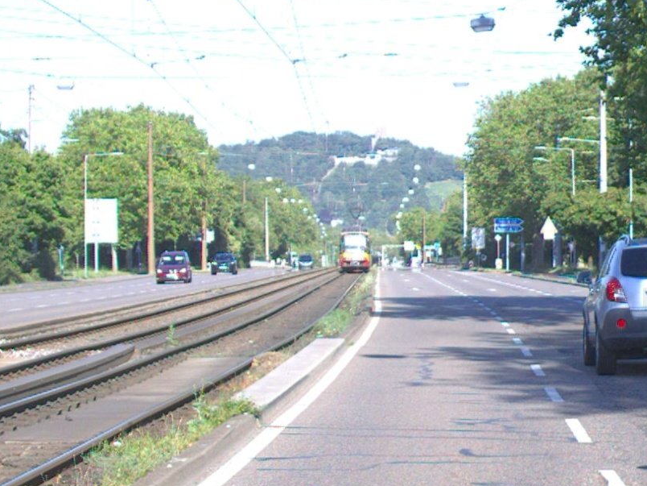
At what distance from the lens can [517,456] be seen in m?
20.3

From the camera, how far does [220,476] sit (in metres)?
18.3

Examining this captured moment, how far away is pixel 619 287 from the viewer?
35666 mm

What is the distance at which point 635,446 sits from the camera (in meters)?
21.8

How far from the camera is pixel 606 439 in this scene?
2229cm

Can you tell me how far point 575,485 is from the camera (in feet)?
58.8

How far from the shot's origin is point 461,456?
2026 cm
